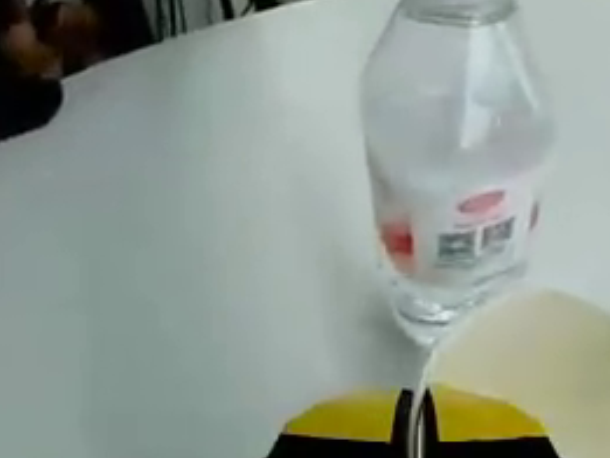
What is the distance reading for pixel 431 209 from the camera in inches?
5.22

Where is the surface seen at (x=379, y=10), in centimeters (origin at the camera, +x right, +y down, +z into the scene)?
(6.5, -20.4, 42.5)

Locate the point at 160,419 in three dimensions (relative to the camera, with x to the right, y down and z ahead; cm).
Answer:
(-7.1, 9.0, 21.5)

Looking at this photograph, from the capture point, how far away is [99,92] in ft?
1.380

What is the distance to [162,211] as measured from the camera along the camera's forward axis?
30.3 cm

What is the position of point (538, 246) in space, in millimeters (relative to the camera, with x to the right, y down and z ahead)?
(119, 11, 233)

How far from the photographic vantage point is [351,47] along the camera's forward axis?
0.385 metres

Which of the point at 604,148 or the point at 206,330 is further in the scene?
the point at 604,148

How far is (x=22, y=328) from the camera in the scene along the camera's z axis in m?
0.263

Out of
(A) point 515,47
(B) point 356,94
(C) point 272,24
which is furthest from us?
(C) point 272,24

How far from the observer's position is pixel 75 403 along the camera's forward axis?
0.745ft

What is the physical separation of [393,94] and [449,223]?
40 millimetres

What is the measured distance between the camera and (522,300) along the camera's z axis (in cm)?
12.4

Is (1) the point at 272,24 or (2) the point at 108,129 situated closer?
(2) the point at 108,129

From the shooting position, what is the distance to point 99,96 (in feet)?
1.366

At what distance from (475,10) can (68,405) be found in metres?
0.252

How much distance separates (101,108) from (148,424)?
0.944 feet

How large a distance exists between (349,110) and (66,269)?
21.7 centimetres

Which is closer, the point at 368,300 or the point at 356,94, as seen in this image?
the point at 368,300

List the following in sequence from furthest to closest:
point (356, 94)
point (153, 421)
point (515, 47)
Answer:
point (356, 94), point (153, 421), point (515, 47)

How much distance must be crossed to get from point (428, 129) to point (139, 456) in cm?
19.2

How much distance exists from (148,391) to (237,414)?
0.048 m

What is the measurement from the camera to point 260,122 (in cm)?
34.1
